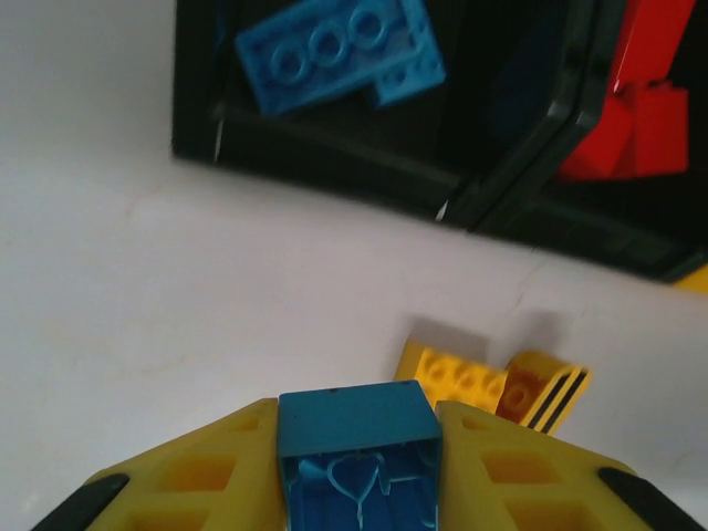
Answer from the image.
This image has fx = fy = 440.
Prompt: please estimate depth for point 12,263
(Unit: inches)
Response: 6 inches from the camera.

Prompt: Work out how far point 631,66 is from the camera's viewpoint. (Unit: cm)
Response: I'd estimate 20 centimeters.

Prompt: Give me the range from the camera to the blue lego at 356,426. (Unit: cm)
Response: 8 centimeters, roughly.

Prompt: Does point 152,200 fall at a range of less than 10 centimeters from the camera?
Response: no

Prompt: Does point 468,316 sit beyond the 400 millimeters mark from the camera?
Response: no

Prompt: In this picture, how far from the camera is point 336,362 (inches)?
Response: Roughly 8 inches.

